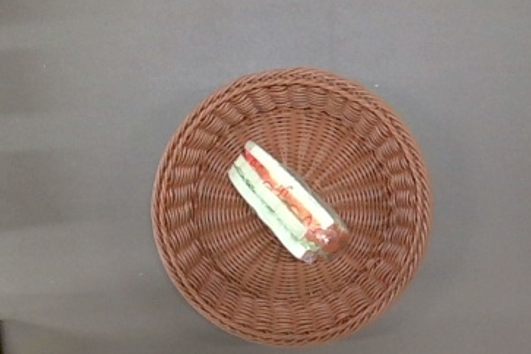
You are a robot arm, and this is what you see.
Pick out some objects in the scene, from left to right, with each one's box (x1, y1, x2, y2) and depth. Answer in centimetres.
- brown wicker basket: [152, 69, 432, 347]; 60.7 cm
- packaged bread: [228, 140, 348, 263]; 54.6 cm

